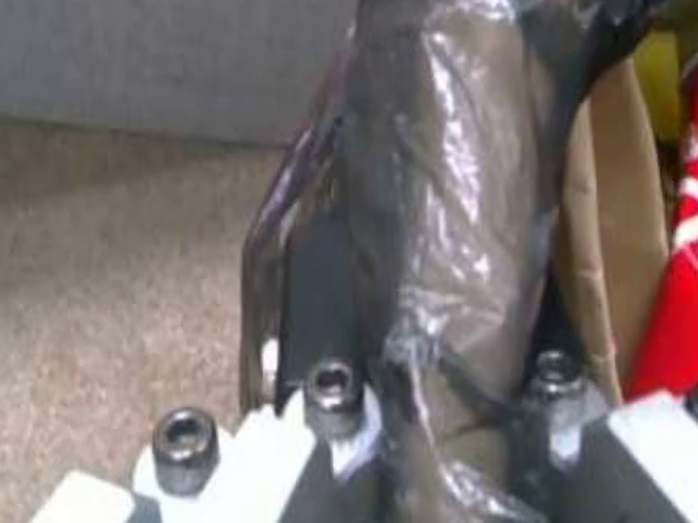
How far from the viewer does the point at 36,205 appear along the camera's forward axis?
49.5 cm

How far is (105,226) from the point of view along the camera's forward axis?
0.503m

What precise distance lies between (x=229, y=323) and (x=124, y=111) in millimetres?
129

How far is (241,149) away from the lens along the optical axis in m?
0.548

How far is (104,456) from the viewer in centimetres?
44.5

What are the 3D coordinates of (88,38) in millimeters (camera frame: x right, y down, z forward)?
(-162, -104, 463)

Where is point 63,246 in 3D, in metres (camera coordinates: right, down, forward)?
(-0.185, -0.008, 0.490)

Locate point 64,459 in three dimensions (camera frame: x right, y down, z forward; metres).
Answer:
(-0.163, 0.084, 0.441)

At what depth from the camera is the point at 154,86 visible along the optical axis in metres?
0.495

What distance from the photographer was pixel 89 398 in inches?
17.98

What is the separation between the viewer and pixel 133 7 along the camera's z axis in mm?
448

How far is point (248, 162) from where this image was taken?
54.7cm

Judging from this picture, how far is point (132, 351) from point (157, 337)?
0.017 m

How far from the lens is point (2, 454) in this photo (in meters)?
0.434
